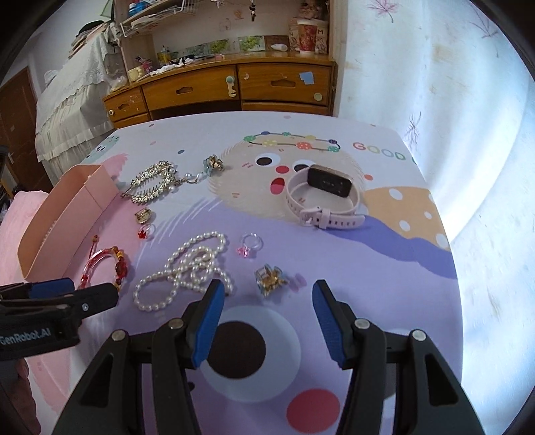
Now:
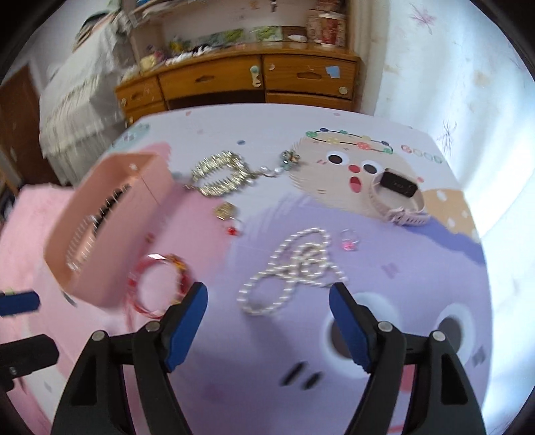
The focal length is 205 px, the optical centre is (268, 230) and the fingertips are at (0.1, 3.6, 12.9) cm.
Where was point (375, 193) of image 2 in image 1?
[290, 193]
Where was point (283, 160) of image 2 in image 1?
[205, 166]
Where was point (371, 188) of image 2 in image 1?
[287, 188]
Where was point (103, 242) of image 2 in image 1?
[52, 241]
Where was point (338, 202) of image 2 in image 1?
[250, 205]
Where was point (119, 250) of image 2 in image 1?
[67, 249]
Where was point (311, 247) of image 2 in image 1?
[204, 252]
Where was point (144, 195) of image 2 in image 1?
[89, 203]
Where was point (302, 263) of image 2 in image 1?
[192, 268]
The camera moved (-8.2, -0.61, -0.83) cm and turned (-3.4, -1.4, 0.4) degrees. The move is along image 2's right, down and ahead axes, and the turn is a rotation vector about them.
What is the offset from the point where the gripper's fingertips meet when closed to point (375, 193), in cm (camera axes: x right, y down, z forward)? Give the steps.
Match in image 1: (290, 193)
Lens distortion: too large to triangulate
Depth ≈ 17.5 cm
Right of the camera ≈ 10.3 cm
Down from the camera ≈ -3.5 cm
Offset = (right, down, depth) - fingertips = (10.3, -3.5, 17.5) - (0.1, 3.6, 12.9) = (10.2, -7.1, 4.6) cm
Between the fingers? no
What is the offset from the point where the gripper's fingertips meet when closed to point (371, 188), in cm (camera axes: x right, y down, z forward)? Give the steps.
Match in image 1: (287, 188)
Lens distortion: too large to triangulate
Depth ≈ 18.1 cm
Right of the camera ≈ 10.2 cm
Down from the camera ≈ -4.1 cm
Offset = (right, down, depth) - fingertips = (10.2, -4.1, 18.1) - (0.1, 3.6, 12.9) = (10.1, -7.7, 5.2) cm
Between the fingers? no
